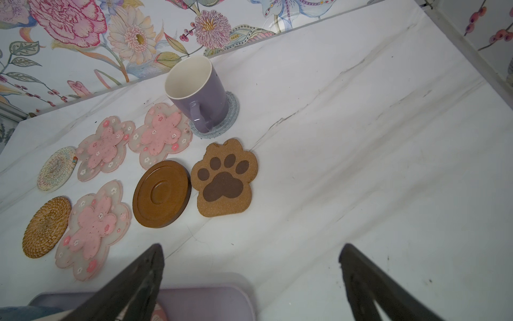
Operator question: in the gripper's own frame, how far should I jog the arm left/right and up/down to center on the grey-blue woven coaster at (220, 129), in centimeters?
Left: 5.2 centimeters, down: 3.0 centimeters.

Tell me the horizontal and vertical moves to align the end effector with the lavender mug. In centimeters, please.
Left: 7.3 centimeters, up: 2.2 centimeters.

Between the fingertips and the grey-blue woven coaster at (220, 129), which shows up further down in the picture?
The fingertips.

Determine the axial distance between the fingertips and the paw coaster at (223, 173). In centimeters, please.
About 18.9 centimeters.

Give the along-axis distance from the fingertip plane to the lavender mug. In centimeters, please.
About 21.9 centimeters.

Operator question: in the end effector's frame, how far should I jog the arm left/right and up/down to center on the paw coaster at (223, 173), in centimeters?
Left: 4.0 centimeters, down: 7.5 centimeters.

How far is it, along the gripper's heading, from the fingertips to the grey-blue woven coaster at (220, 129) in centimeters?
About 25.6 centimeters.

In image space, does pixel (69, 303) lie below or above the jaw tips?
Below.

